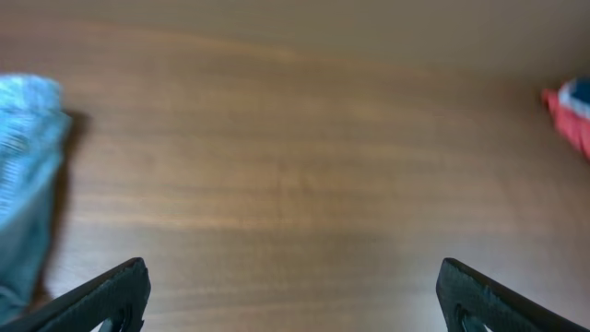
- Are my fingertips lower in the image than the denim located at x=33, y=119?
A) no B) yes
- B
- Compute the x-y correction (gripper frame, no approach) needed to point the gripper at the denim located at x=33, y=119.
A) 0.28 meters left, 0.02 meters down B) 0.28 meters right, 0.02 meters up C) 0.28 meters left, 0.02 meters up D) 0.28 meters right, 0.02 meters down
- A
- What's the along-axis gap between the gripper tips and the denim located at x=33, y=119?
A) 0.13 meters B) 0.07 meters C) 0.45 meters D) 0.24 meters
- D
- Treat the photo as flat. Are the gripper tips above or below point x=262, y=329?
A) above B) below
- A
